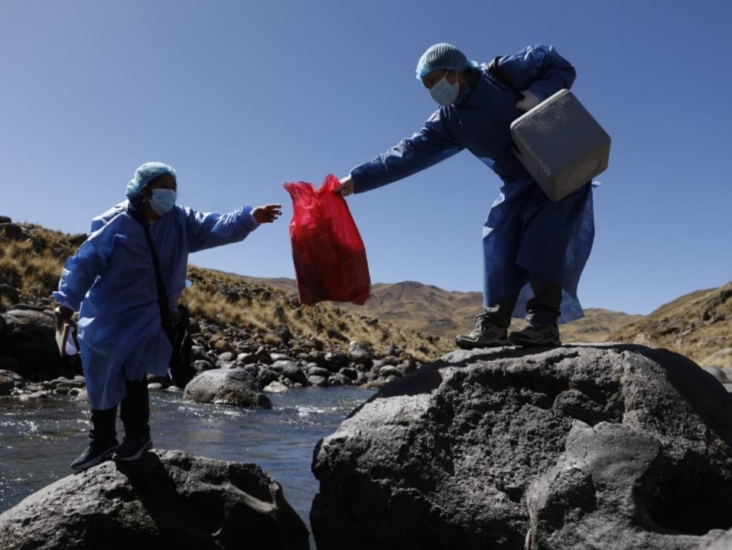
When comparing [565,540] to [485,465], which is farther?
[485,465]

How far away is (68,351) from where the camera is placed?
156 inches

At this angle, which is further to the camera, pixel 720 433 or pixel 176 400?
pixel 176 400

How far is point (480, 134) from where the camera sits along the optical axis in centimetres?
438

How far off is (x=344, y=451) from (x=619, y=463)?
4.54 feet

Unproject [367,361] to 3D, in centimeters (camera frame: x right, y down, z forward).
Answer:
(4, 271, 2190)

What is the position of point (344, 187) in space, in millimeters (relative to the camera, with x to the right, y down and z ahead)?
(-147, -592, 4683)

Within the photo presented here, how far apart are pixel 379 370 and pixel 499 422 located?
16.9 metres

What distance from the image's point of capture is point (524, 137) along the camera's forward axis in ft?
13.0

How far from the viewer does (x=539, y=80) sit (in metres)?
4.29

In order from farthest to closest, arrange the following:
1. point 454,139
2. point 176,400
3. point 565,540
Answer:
point 176,400 > point 454,139 > point 565,540

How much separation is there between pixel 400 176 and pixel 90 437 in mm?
2535

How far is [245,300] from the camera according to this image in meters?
27.1

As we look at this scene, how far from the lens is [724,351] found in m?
22.2

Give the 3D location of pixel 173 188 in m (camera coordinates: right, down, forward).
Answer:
(-1.17, -0.53, 4.14)

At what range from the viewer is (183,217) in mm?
4239

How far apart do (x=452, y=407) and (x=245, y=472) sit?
4.41ft

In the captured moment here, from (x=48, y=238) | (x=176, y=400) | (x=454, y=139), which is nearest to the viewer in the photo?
(x=454, y=139)

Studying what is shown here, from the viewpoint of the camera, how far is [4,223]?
21257mm

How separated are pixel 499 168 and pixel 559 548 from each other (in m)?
2.37

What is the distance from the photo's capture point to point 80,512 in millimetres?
3563

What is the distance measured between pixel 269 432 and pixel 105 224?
18.6 feet

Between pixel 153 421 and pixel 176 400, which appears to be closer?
pixel 153 421
